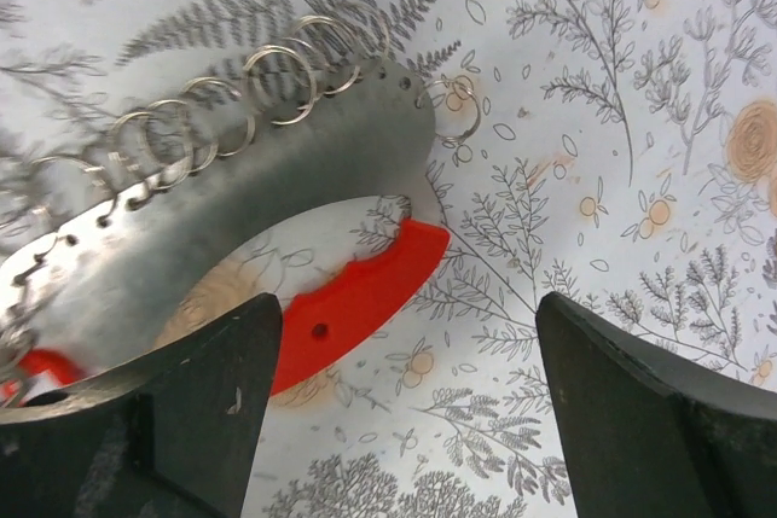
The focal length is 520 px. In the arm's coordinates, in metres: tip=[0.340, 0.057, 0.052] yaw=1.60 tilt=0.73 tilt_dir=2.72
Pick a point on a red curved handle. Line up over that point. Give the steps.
Red curved handle: at (336, 314)
Where the gripper would land: (363, 262)
Gap right in the picture ≈ -0.011 m
Gap up in the picture ≈ -0.018 m
Picture right, in the arm's axes = (cos(yaw), sin(yaw)) = (cos(1.60), sin(1.60)) = (-0.029, 1.000)
Picture up, in the arm's axes = (-sin(yaw), cos(yaw)) = (-1.000, -0.029)
Move = gap right × picture right + gap up × picture up = -0.011 × (-0.029, 1.000) + (-0.018) × (-1.000, -0.029) = (0.018, -0.010) m
Target = tip + move = (0.340, 0.057) + (0.018, -0.010) = (0.358, 0.047) m
Length of the move = √(0.018² + (-0.010)²) = 0.021 m
Lined up before the move (within 0.02 m)? 0.021 ≥ 0.02, so no
